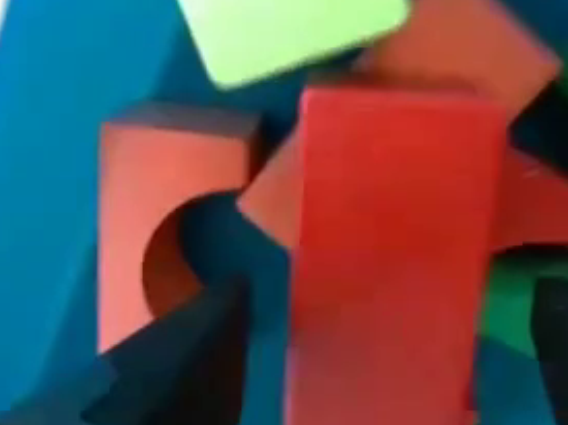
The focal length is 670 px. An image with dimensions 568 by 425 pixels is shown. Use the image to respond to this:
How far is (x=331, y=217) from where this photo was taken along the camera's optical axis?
10.3 cm

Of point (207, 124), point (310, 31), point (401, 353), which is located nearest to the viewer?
point (310, 31)

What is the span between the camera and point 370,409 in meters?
0.112

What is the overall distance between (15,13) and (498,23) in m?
0.078

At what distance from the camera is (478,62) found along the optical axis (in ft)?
0.379

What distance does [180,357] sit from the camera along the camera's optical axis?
0.076 m

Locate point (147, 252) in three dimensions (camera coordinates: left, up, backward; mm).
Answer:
(27, -8, -135)

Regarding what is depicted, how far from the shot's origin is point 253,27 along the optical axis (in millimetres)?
88

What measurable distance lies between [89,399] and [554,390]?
0.066 m

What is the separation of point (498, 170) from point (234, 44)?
4.3 cm

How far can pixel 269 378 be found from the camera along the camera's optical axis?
0.555ft

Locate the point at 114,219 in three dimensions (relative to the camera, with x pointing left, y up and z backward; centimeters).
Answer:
(3.3, -0.1, -13.1)

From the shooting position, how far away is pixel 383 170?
3.93 inches

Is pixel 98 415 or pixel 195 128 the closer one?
pixel 98 415

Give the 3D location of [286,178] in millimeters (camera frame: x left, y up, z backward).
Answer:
(-1, 6, -122)

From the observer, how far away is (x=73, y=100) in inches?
4.61

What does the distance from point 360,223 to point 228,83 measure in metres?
0.030

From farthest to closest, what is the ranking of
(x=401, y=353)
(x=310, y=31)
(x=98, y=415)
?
(x=401, y=353), (x=310, y=31), (x=98, y=415)

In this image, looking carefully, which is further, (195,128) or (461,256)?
(195,128)

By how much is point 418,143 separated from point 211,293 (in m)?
0.037

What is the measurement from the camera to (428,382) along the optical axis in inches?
4.31

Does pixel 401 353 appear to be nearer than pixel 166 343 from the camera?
No

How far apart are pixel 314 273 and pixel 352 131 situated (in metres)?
0.023
